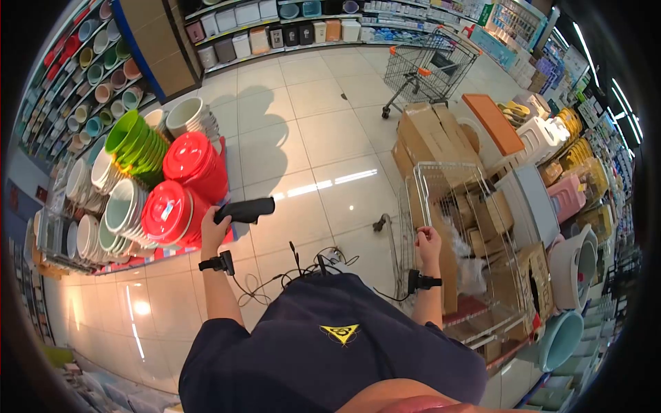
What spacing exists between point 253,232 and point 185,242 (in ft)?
1.994

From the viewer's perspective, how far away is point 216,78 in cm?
230.9

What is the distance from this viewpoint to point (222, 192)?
1.308m

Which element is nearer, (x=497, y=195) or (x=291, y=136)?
(x=497, y=195)

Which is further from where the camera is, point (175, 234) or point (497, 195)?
point (497, 195)

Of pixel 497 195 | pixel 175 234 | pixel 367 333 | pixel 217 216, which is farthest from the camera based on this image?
pixel 497 195

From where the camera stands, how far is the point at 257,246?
57.33 inches

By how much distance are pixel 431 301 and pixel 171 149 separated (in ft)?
4.674

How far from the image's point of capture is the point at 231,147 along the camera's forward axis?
5.886ft

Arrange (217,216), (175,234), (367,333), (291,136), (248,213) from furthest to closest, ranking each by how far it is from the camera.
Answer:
(291,136) > (175,234) > (248,213) > (217,216) > (367,333)

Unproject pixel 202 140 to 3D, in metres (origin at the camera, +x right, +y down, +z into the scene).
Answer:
(-0.717, -0.330, 1.048)

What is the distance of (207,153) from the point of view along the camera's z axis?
106.3 centimetres

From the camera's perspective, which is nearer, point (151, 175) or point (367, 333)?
point (367, 333)

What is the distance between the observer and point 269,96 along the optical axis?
2082mm

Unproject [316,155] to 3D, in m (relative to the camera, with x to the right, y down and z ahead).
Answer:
(-0.096, -0.387, 1.957)

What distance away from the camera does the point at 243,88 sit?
2.176 meters

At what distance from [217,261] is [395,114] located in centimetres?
202.5

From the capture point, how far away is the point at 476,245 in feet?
3.689

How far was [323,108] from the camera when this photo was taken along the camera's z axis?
194.4cm

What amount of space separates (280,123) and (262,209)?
1.537 meters

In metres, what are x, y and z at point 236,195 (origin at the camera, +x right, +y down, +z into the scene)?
(-0.714, -0.011, 1.579)

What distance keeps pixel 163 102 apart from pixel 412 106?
3.051 meters

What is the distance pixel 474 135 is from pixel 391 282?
1.249 metres
